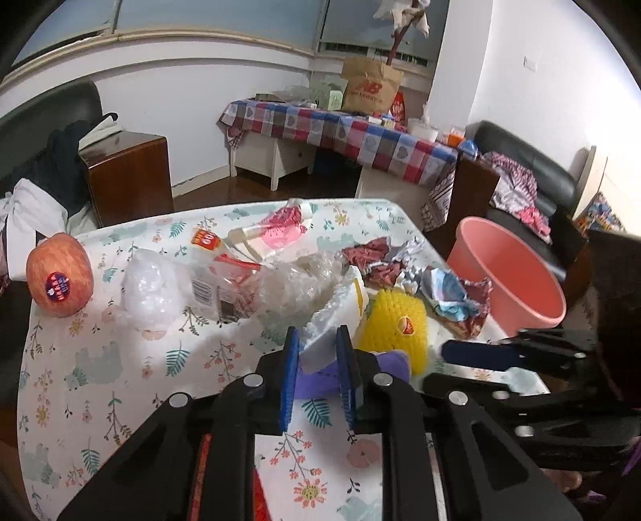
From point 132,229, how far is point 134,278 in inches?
5.52

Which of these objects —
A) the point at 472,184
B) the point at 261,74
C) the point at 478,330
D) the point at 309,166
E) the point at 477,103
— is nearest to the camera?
the point at 478,330

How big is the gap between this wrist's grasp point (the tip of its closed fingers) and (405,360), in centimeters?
6.6

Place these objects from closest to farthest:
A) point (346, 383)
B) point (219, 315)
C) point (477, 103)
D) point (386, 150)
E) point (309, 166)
point (346, 383) < point (219, 315) < point (386, 150) < point (477, 103) < point (309, 166)

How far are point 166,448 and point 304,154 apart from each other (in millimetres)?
1692

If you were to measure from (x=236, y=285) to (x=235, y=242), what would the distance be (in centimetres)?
11.6

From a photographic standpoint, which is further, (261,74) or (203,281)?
(261,74)

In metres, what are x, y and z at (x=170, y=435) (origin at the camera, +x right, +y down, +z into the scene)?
(-0.041, 0.046, 0.049)

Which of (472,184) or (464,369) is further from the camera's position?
(472,184)

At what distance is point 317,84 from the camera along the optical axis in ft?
3.75

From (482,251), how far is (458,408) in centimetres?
42.0

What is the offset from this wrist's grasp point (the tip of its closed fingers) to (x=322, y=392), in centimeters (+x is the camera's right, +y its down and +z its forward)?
(0.3, 4.6, 2.1)

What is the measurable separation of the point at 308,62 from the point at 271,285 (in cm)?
210.3

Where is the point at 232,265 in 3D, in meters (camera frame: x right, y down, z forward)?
(-0.053, -0.004, 0.146)

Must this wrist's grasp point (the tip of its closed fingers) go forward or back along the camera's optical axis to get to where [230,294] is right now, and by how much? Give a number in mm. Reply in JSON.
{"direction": "forward", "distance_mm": 23}

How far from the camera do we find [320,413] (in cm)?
14.9

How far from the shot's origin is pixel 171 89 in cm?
81.6

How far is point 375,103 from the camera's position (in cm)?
113.9

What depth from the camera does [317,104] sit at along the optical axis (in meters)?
1.22

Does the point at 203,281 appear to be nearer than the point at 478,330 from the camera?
Yes

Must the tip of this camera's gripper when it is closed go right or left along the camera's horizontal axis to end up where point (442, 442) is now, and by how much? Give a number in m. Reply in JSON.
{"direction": "right", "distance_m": 0.039}

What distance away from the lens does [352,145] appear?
3.340 feet

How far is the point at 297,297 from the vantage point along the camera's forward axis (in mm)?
162

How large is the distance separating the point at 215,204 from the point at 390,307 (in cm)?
128.1

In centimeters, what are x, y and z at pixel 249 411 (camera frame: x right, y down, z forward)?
(-2.2, 4.4, 6.7)

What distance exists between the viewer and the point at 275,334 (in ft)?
0.63

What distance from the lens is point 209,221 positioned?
0.27 m
